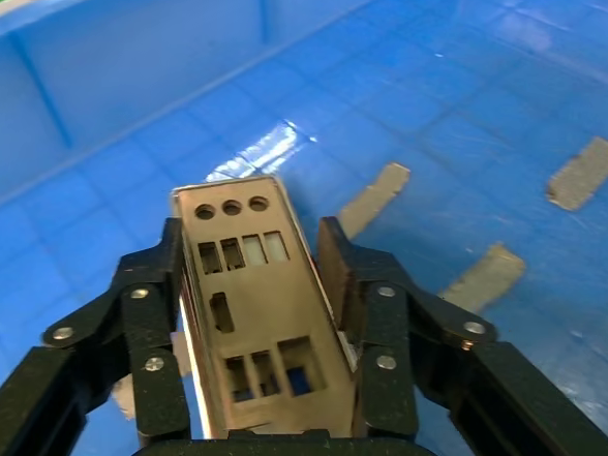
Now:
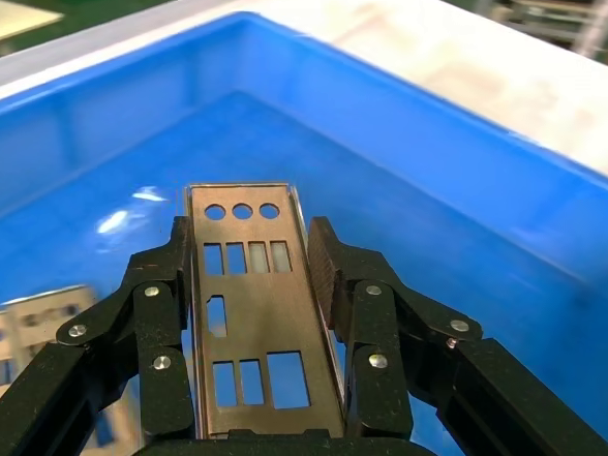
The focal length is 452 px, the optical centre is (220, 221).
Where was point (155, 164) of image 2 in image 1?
[371, 38]
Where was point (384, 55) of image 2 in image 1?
out of view
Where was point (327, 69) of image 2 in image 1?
out of view
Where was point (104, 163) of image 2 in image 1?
[303, 40]
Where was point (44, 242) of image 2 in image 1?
[236, 133]
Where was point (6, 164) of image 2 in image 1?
[191, 30]
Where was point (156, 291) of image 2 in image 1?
on the gripper
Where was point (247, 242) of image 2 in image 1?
moved
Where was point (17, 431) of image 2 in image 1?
on the gripper
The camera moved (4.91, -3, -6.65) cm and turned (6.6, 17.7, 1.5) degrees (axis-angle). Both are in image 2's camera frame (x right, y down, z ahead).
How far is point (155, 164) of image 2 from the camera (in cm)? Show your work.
Match in image 1: (371, 38)
Lens distortion: small
Corrected for the turn = (371, 38) rotated by (-6.6, -17.7, -1.5) degrees = (219, 102)
Parallax in x = 219 - 155 = 64 px
Pixels from centre = 219 - 220 = -1 px
Depth = (focal length * move right - pixels from centre * move ahead) / parallax = (452 * 4.91 - (-1) * (-6.65)) / 64 = (2219.32 - 6.65) / 64 = 2212.67 / 64 = 34.6 cm
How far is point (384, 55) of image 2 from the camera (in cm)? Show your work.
Match in image 1: out of view, so can't triangulate
Depth ~ 52.7 cm
